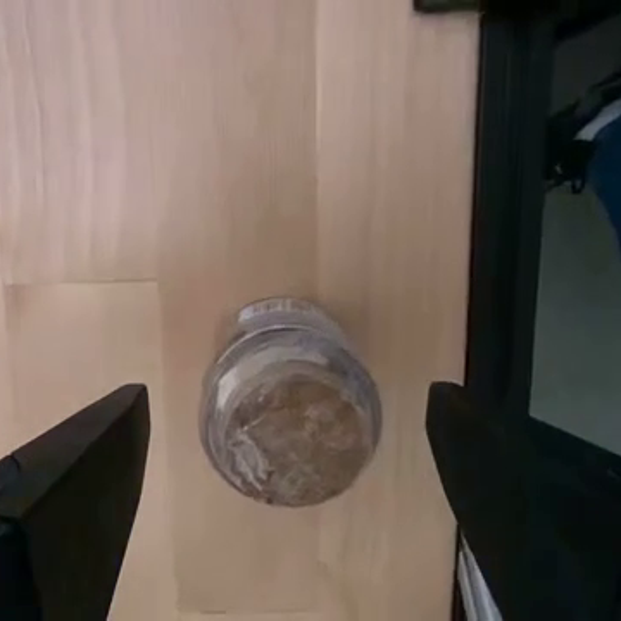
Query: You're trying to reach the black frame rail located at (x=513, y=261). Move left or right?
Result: Right.
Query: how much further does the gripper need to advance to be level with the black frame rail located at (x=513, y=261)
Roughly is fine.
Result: Approximately 6cm.
